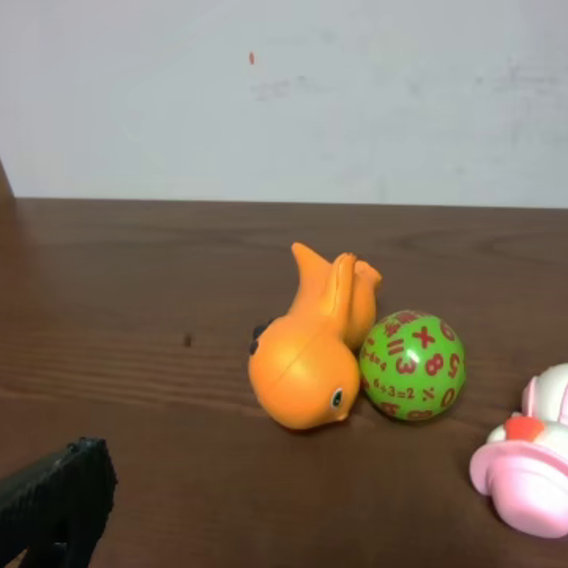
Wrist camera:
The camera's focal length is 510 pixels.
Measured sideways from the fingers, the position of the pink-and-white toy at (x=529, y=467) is 88 millimetres right.
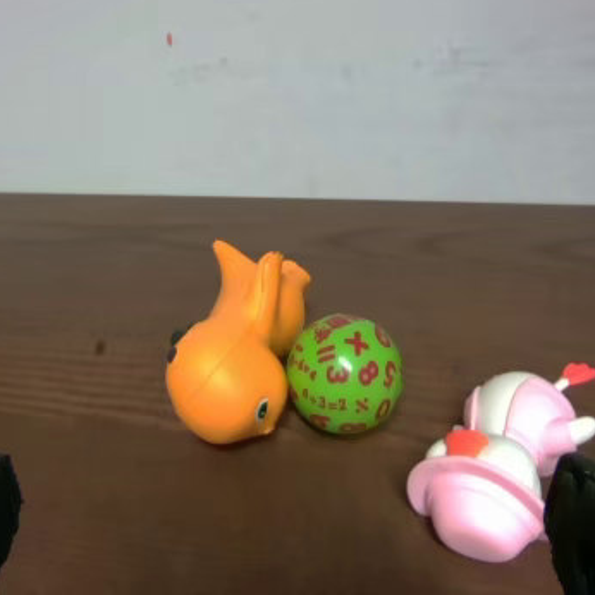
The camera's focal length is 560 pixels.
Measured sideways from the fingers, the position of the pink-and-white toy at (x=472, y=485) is 88 millimetres right.
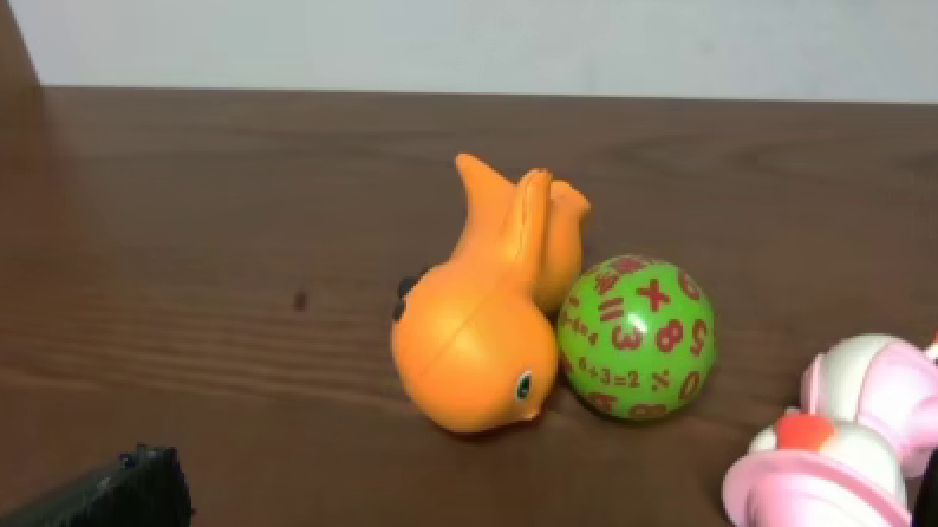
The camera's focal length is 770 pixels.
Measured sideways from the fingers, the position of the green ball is 37 millimetres right.
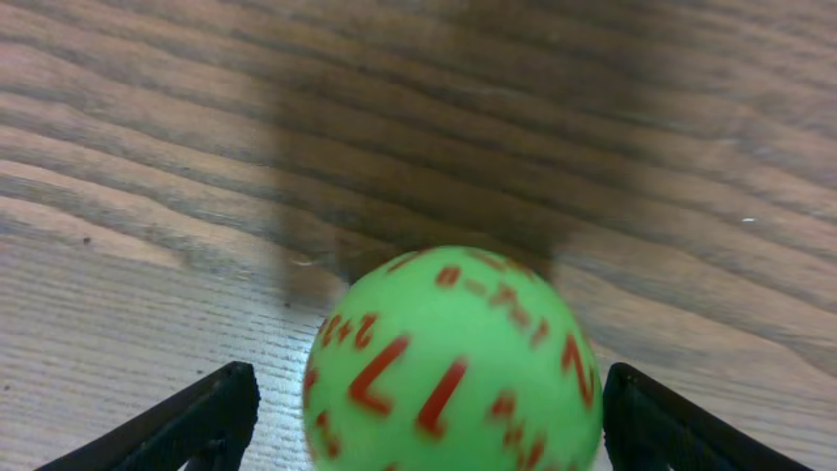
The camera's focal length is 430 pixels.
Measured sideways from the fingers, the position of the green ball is 6 millimetres right.
